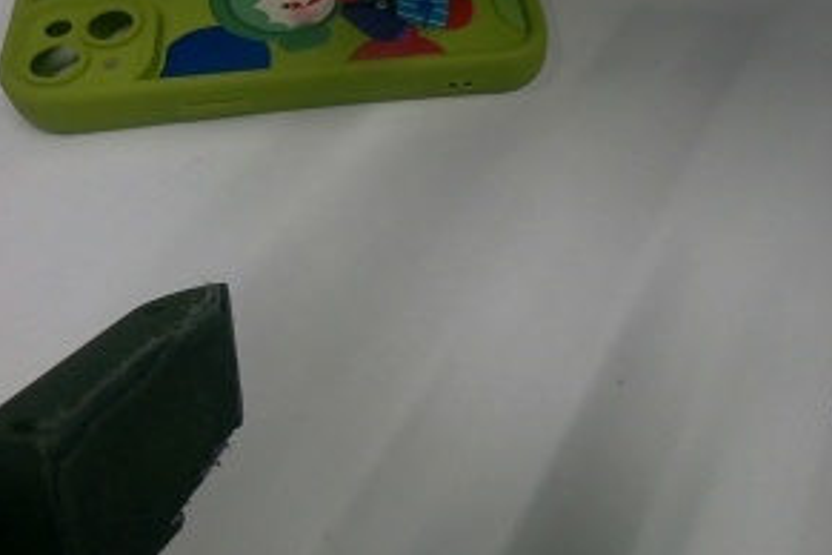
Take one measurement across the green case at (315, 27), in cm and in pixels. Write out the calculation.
Physical size ≈ 15.0 cm
Opposite edges: (10, 27), (544, 27)
Size in pixels = 544 - 10 = 534 px
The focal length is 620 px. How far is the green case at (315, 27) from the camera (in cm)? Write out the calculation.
Depth = focal length · physical size / size in pixels = 620 · 15.0 / 534 = 17.4 cm
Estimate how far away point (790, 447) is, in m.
0.142
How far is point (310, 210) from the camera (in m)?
0.163
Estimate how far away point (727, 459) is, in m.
0.140
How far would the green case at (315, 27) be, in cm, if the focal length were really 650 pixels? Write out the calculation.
Depth = focal length · physical size / size in pixels = 650 · 15.0 / 534 = 18.3 cm
